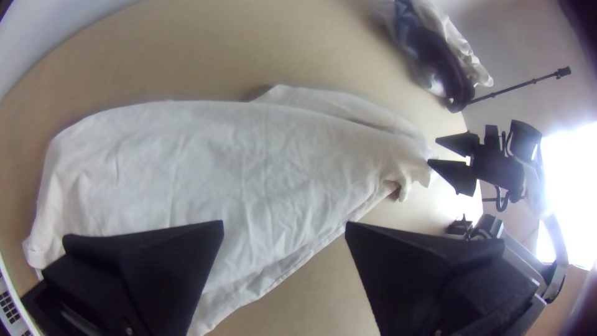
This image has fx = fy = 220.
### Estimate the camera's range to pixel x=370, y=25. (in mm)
374 millimeters

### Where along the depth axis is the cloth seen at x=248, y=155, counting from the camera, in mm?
235 millimeters

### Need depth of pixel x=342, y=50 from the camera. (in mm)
333 millimeters

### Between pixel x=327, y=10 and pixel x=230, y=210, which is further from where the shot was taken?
pixel x=327, y=10

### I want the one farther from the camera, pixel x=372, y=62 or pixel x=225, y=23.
pixel x=372, y=62

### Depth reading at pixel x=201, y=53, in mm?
255 millimeters

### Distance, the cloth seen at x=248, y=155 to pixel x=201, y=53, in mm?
170 millimeters

